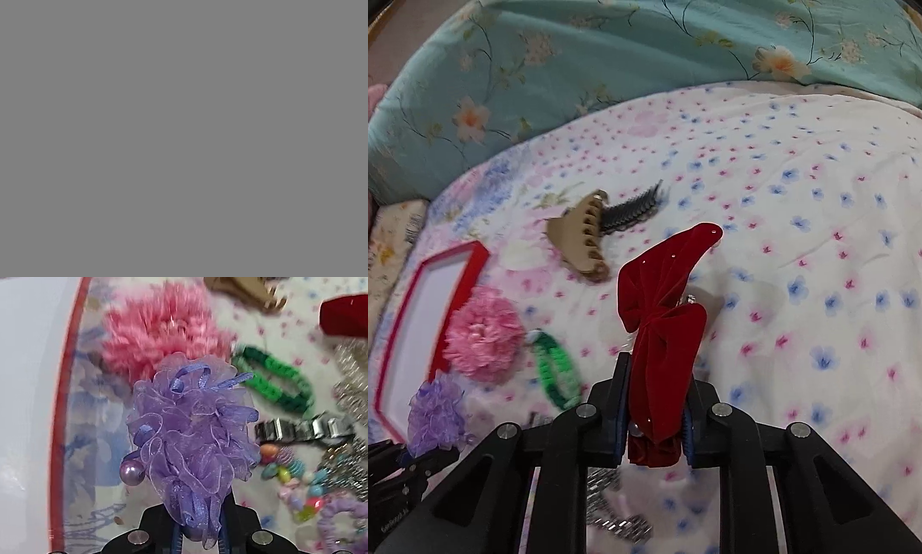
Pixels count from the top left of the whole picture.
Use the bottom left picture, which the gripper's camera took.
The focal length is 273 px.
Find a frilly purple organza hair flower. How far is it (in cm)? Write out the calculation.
Location: (192, 429)
Opposite edges: (134, 410), (250, 473)
Apparent size = √((250 − 134)² + (473 − 410)²) = 132 px
Real size ≈ 5.3 cm
Depth = focal length × real size / apparent size = 273 × 5.3 / 132 = 11.0 cm
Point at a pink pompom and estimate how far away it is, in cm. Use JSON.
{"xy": [163, 328], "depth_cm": 17.9}
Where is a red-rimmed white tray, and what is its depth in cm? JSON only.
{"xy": [64, 371], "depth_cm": 16.4}
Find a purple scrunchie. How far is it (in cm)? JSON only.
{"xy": [364, 531], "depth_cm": 14.0}
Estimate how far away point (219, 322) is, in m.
0.239
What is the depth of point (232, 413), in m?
0.114
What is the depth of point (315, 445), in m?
0.199
